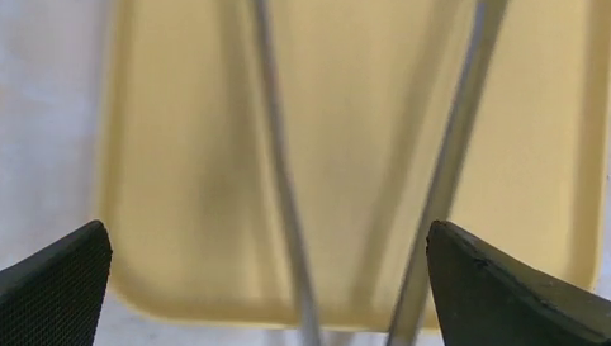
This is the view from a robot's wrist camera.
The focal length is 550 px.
pixel [534, 22] depth value (centimetres):
26
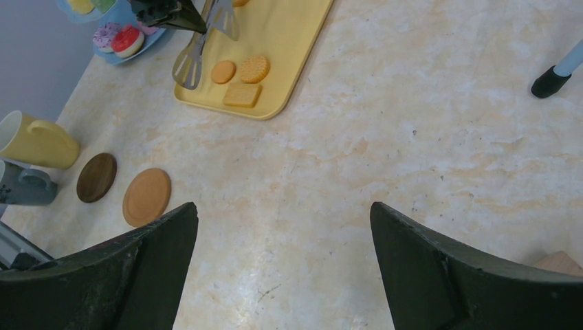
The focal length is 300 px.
pixel [122, 291] depth value (centimetres):
8
